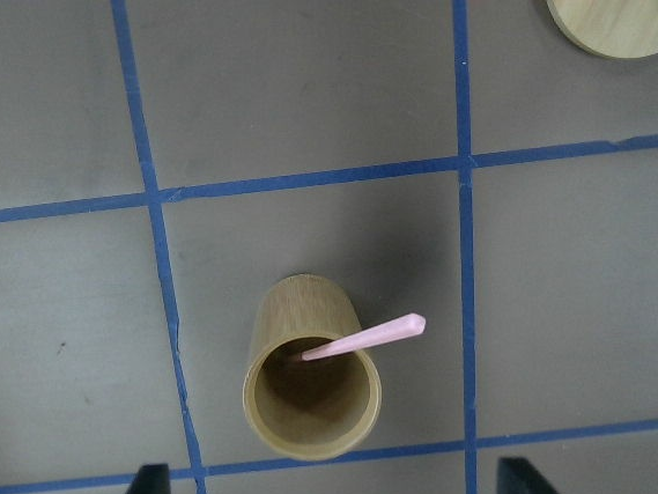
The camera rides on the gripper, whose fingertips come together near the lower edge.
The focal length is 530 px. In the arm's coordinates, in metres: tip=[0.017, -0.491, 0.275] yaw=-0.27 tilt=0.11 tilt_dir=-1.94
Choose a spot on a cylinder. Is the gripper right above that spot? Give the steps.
Cylinder: at (312, 410)
Where the gripper would land: (314, 322)
Error right in the picture ≈ 0.000 m
Error up in the picture ≈ -0.076 m
Picture right, in the arm's axes = (cos(yaw), sin(yaw)) = (cos(-0.27), sin(-0.27)) = (0.964, -0.267)
Picture up, in the arm's axes = (-sin(yaw), cos(yaw)) = (0.267, 0.964)
Move = error right × picture right + error up × picture up = 0.000 × (0.964, -0.267) + (-0.076) × (0.267, 0.964) = (-0.020, -0.073) m
Target = tip + move = (0.017, -0.491) + (-0.020, -0.073) = (-0.003, -0.564) m
Distance to move = √((-0.020)² + (-0.073)²) = 0.076 m
Lined up (within 0.02 m)? 0.076 ≥ 0.02, so no
